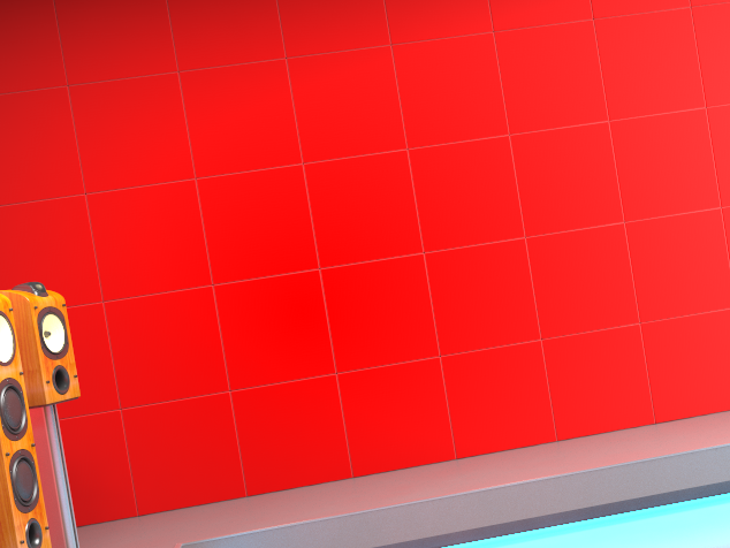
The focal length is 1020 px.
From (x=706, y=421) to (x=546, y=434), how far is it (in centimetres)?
76

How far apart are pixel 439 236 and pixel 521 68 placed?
2.97 ft

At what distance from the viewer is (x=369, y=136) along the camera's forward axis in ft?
16.0

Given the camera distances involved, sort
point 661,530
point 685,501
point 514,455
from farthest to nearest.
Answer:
point 514,455 > point 685,501 > point 661,530

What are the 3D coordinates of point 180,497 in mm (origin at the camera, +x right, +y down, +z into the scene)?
(-852, 1037, 4755)

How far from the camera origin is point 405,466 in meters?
4.82

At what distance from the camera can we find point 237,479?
4771 millimetres

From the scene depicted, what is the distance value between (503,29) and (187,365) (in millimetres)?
2193

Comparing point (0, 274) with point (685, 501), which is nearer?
point (685, 501)

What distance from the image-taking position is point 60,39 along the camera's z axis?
4.80 metres

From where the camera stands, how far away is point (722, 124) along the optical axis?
4.98 meters

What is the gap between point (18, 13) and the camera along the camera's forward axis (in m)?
4.79

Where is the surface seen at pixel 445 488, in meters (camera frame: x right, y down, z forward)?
(0.33, 0.89, 4.18)

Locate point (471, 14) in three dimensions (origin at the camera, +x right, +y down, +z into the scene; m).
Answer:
(0.51, -1.24, 4.92)

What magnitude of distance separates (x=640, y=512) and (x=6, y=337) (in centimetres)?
263

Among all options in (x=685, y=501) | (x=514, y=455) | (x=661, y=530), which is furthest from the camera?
(x=514, y=455)

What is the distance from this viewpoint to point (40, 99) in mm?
4784

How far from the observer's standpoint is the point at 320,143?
15.9ft

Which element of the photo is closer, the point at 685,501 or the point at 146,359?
the point at 685,501

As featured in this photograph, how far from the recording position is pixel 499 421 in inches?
191

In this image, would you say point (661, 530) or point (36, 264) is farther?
point (36, 264)

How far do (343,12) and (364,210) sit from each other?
94 centimetres

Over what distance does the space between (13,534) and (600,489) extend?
227cm
